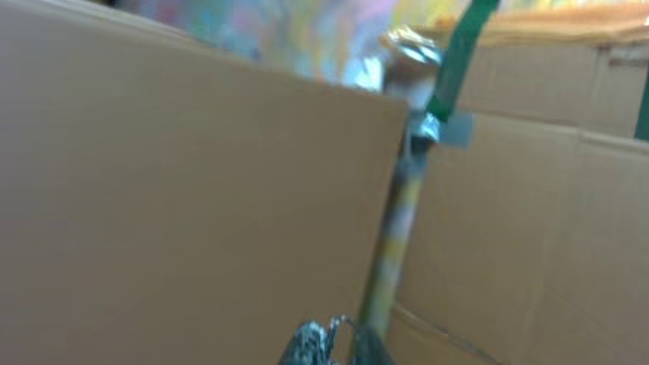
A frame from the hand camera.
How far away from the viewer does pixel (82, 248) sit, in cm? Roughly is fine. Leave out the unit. 45
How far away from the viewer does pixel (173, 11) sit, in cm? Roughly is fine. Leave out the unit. 122
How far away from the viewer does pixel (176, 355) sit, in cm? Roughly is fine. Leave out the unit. 54
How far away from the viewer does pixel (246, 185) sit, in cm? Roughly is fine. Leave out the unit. 51
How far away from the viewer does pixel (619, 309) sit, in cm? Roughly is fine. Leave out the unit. 46
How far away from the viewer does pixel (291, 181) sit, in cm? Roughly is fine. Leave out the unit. 54
